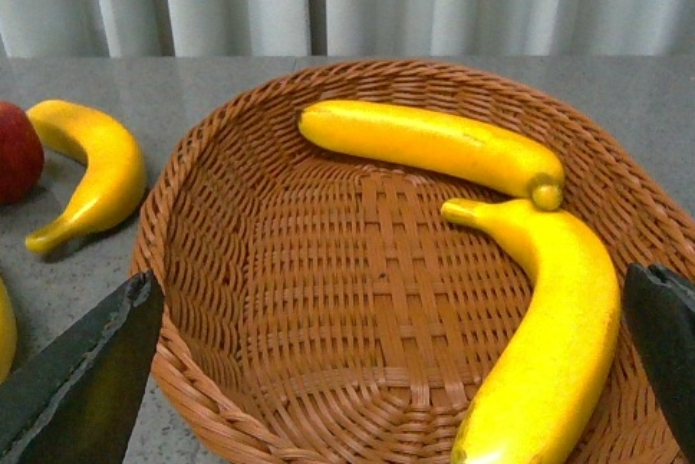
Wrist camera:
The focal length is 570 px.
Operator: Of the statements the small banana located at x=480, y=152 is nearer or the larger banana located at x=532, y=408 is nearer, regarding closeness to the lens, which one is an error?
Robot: the small banana is nearer
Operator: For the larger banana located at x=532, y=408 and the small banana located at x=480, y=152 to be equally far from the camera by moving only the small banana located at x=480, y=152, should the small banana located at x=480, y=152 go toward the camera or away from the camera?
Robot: toward the camera
